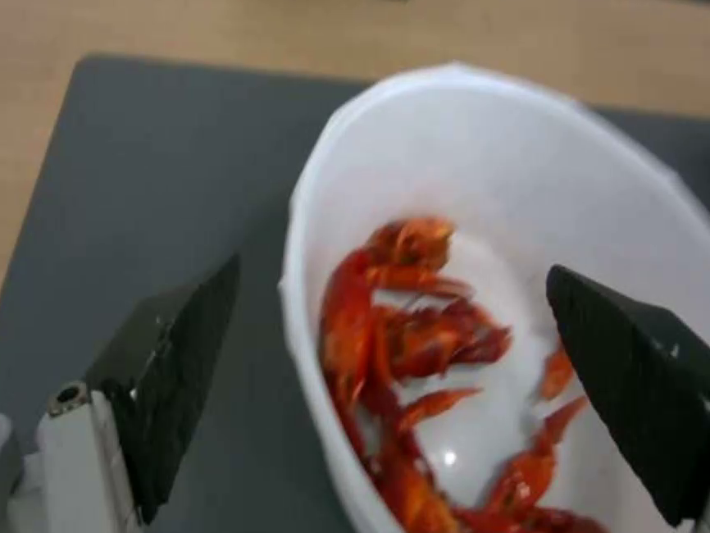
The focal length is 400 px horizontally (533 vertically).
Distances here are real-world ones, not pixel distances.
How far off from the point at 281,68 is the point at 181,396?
0.321 m

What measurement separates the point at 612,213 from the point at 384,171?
13.5 centimetres

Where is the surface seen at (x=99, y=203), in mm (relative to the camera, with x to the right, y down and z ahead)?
(-167, -31, 263)

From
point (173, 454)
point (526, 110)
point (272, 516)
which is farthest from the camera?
point (526, 110)

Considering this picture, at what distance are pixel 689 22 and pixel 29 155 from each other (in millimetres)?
894

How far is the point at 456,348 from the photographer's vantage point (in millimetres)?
227

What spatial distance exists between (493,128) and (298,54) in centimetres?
22.3

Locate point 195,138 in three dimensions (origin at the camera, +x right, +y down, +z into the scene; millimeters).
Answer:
(-121, -73, 307)

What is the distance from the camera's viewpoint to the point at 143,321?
0.300 feet

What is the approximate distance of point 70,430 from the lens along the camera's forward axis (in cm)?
6.8

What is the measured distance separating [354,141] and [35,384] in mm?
190

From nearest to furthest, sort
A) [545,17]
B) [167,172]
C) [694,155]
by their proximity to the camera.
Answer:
[167,172] → [694,155] → [545,17]

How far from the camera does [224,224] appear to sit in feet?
0.904

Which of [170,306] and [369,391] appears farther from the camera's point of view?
[369,391]

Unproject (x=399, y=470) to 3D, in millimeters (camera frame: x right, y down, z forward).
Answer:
(21, 72, 187)

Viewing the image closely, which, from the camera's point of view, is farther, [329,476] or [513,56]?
[513,56]

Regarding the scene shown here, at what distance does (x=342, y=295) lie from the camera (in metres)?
0.223

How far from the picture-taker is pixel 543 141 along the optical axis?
0.236 metres

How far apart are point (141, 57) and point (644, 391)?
0.382 metres

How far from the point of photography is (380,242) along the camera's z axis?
249 mm

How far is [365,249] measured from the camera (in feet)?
0.805

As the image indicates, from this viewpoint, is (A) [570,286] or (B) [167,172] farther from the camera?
(B) [167,172]

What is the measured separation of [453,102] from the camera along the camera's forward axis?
8.99 inches
